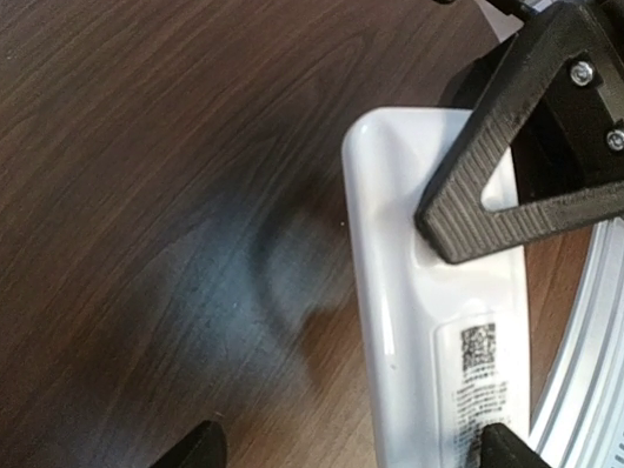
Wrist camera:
Estimate the camera's range to pixel (402, 430). (Unit: centimeters) Digits only.

9.0

What's the distance to pixel (326, 222) from the camera position, in centimeters? Digits only.

26.8

For the log: distance between pixel (592, 346) and pixel (589, 233), in centimeters? Digits only.

10.4

